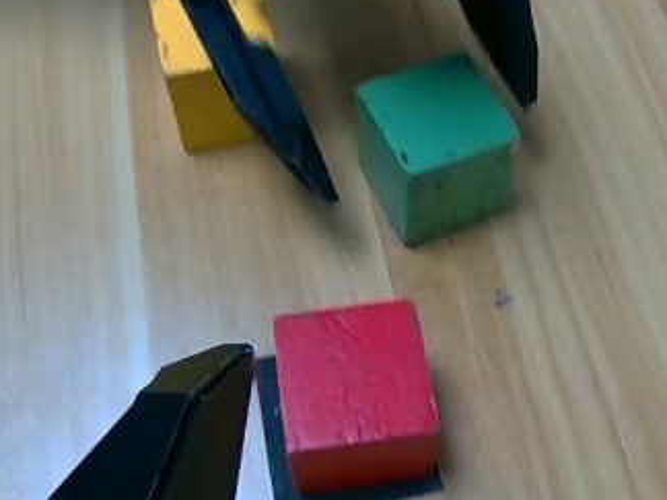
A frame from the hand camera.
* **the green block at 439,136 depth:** 26.0 centimeters
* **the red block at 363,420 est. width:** 4.0 centimeters
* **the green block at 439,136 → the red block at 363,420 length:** 9.9 centimeters
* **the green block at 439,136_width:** 5.2 centimeters
